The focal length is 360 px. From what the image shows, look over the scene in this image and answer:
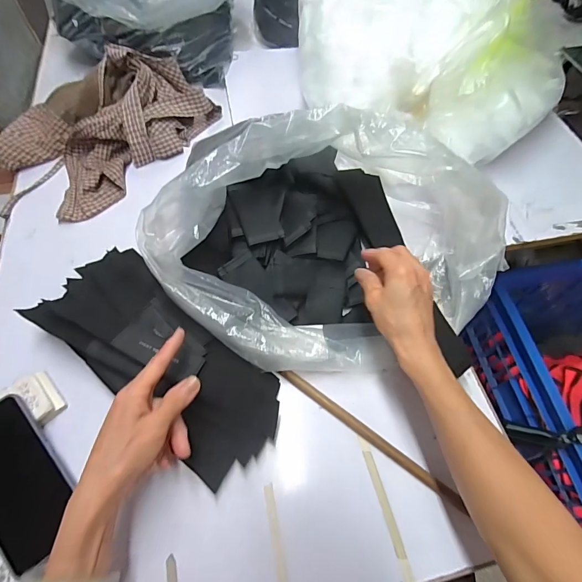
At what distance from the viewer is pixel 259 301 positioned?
419 mm

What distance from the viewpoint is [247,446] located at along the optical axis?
40.3cm

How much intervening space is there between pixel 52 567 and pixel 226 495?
0.16m

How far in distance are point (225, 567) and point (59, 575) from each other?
15.3cm

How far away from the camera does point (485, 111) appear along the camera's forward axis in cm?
53.5

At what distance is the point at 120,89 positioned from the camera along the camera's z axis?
2.120 feet

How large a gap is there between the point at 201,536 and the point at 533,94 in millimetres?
745

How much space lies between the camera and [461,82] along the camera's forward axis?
0.52m

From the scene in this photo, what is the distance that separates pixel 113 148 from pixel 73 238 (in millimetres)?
182

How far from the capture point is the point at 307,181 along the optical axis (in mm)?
510

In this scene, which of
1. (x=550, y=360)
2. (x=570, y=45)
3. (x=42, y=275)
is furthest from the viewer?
(x=550, y=360)

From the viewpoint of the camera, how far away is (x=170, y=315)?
17.59 inches

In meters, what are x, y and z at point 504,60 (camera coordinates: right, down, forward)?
(0.314, -0.339, 0.524)

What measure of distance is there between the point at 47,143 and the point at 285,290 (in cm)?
52.8

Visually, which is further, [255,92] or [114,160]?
[255,92]

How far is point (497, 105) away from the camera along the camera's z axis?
530 millimetres

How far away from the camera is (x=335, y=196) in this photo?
0.53 m

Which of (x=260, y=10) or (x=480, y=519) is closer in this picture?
(x=480, y=519)

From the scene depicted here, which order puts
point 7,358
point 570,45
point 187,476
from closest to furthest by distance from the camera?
point 187,476, point 7,358, point 570,45

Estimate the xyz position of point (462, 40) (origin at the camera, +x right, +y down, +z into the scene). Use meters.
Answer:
(0.233, -0.339, 0.483)

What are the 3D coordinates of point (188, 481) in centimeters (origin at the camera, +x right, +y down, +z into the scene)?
(-11.1, 20.6, 38.5)

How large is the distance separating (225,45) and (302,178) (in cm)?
45.9

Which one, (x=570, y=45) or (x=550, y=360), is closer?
(x=570, y=45)
